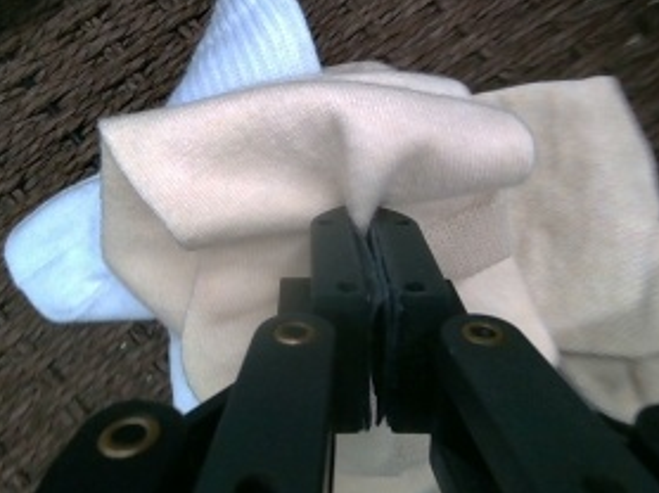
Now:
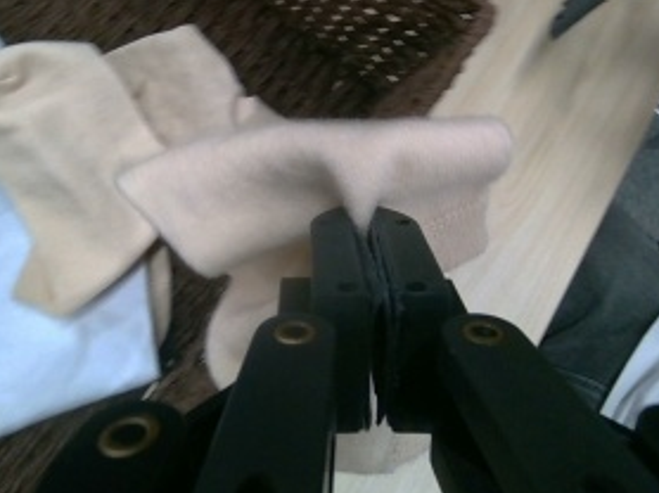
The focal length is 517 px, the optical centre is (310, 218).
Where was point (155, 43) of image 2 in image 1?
[545, 98]
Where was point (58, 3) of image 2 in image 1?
out of view
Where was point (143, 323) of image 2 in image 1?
out of view
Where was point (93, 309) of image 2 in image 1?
out of view
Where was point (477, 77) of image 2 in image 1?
out of view
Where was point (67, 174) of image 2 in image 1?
hidden
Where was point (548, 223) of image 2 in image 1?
out of view
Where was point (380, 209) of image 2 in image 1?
moved
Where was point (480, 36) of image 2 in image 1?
out of view
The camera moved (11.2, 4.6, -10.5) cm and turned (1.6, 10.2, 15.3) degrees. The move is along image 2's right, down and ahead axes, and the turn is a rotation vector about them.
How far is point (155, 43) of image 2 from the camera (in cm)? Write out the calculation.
Match in image 1: (545, 98)
Lens distortion: small
Corrected for the turn = (545, 98) rotated by (-1.6, -10.2, -15.3) degrees = (406, 77)
Disparity in x = 406 - 155 = 251 px
Pixels from centre = 406 - 310 = 96 px
Depth = (focal length * move right - pixels from centre * move ahead) / disparity = (517 * 11.2 - 96 * (-10.5)) / 251 = (5790.4 - (-1008)) / 251 = 6798.4 / 251 = 27.1 cm
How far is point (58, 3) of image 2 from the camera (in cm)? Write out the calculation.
Match in image 1: out of view, so can't triangulate
Depth by eye ~ 28.5 cm
